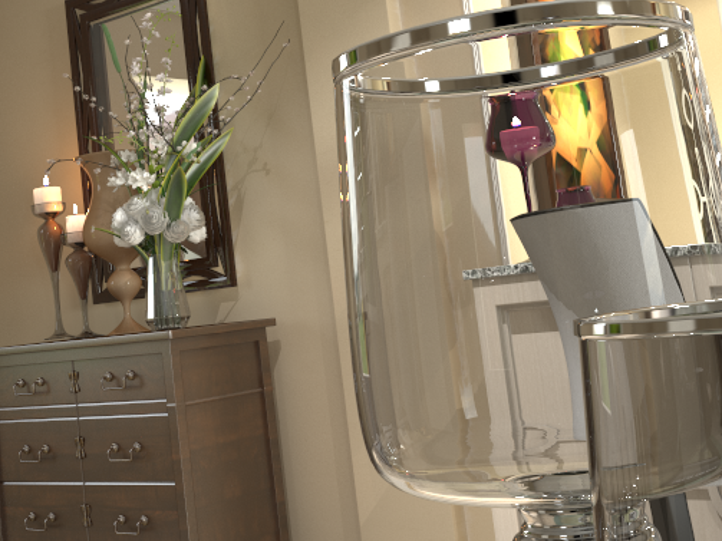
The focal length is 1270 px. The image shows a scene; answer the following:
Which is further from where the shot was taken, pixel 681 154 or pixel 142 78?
pixel 142 78

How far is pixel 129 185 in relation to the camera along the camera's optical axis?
3.64m

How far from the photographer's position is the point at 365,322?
797 mm

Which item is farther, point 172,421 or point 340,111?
point 172,421

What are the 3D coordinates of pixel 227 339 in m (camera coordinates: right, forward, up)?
(-0.36, 3.41, -0.18)

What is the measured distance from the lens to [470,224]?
2.42 ft

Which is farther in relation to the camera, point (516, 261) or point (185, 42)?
point (185, 42)

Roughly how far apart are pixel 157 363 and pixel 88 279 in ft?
2.01

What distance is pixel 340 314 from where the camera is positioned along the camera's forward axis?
340cm

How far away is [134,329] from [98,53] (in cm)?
95

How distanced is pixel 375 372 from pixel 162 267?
261 centimetres

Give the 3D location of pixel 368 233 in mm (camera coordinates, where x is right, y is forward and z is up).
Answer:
(4, 789, 23)

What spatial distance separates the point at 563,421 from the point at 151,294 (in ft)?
8.88

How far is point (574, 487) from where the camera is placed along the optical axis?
0.73 m

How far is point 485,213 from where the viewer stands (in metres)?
0.73

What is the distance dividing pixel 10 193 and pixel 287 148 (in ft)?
4.01

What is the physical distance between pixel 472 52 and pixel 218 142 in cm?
274

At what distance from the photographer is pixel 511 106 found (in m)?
0.73

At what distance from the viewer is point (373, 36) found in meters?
3.30

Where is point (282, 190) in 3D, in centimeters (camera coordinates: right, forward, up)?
(-22, 357, 23)

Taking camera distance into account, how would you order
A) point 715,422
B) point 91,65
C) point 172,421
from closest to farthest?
point 715,422
point 172,421
point 91,65

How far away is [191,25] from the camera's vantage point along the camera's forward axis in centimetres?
370

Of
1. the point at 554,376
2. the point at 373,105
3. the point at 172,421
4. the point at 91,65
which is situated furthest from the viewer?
the point at 91,65
